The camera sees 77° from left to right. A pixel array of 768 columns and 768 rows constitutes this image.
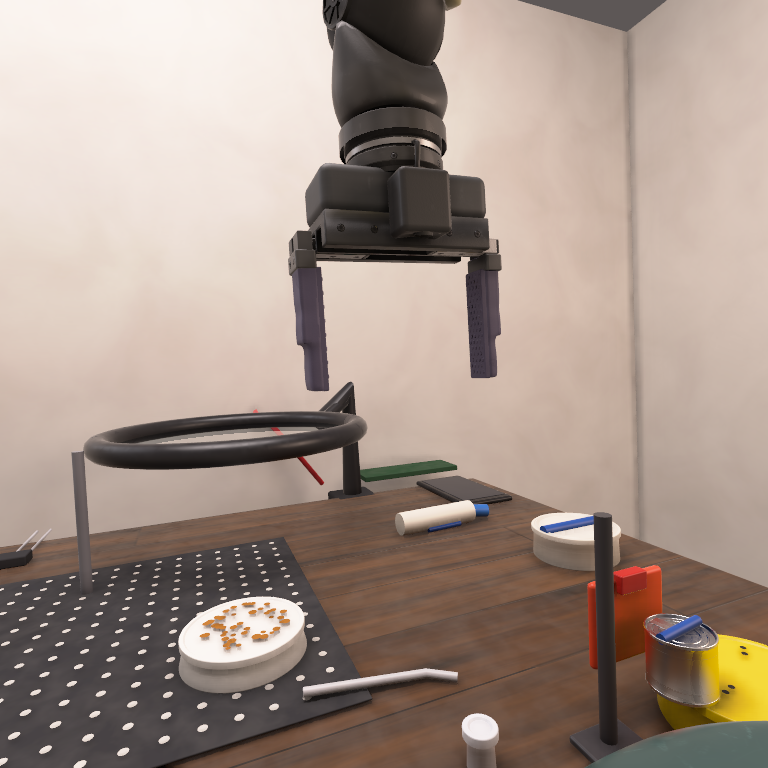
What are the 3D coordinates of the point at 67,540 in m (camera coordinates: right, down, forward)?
(-0.722, 0.357, 1.094)

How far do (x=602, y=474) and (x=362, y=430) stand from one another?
1.47m

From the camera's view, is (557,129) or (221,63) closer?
(221,63)

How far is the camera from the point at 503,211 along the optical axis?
1852mm

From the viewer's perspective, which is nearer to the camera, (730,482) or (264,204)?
(264,204)

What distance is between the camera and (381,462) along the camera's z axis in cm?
168.4

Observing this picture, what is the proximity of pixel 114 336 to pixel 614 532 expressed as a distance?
53.20 inches

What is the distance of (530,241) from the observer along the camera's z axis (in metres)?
1.90

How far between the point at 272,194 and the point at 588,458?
1.61 meters

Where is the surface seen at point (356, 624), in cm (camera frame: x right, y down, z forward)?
(-3.9, 34.2, 68.2)

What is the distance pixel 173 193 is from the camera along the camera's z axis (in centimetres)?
142.4

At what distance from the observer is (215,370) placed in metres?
1.48

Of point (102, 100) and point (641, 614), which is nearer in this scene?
point (641, 614)

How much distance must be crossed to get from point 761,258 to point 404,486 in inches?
57.05

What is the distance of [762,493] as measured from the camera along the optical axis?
1.67 meters

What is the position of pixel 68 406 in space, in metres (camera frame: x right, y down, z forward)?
(-0.878, 0.063, 1.335)

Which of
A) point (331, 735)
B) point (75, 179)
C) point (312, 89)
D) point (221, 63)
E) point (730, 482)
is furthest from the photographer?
point (730, 482)

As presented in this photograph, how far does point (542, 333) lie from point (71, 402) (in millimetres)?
1642

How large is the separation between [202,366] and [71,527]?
1.870ft

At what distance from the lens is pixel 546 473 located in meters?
1.95

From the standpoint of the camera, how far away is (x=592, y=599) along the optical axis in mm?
486

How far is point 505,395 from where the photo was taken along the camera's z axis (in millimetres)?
1870

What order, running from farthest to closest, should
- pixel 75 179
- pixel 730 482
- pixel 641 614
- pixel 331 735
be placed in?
pixel 730 482 > pixel 75 179 > pixel 641 614 > pixel 331 735
